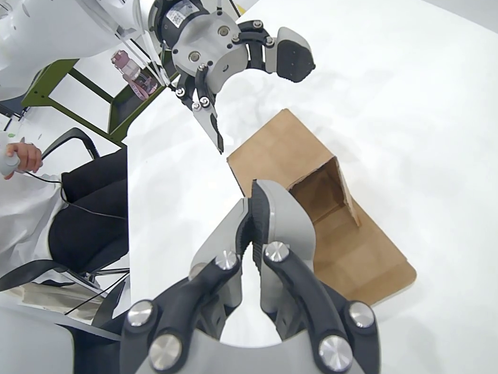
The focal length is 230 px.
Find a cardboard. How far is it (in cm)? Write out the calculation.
Position in the image: (357, 260)
Opposite edges: (253, 134), (394, 292)
Apparent size = sqrt((394 - 253)**2 + (292 - 134)**2) = 212 px
True size ~ 19.7 cm
Distance = focal length * true size / apparent size = 230 * 19.7 / 212 = 21.4 cm
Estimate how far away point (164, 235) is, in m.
0.38
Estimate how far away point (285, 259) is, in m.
0.08
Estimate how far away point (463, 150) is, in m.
0.21
